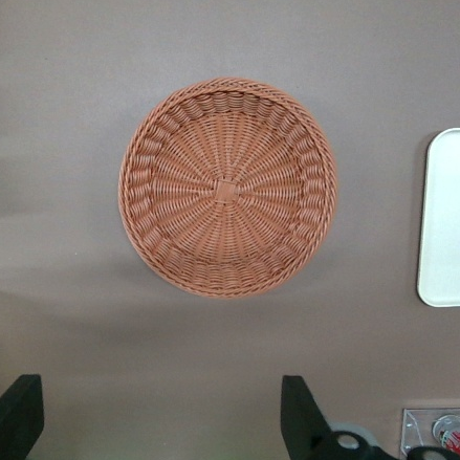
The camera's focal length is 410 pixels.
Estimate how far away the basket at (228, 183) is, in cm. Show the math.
Real size ≈ 29.2 cm
Opposite edges: (227, 78), (227, 297)
Size in pixels = 297 − 78 = 219 px
Depth = focal length × real size / size in pixels = 410 × 29.2 / 219 = 54.7 cm
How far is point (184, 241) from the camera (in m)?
0.607
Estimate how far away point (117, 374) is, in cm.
66.2
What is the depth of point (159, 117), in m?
0.536
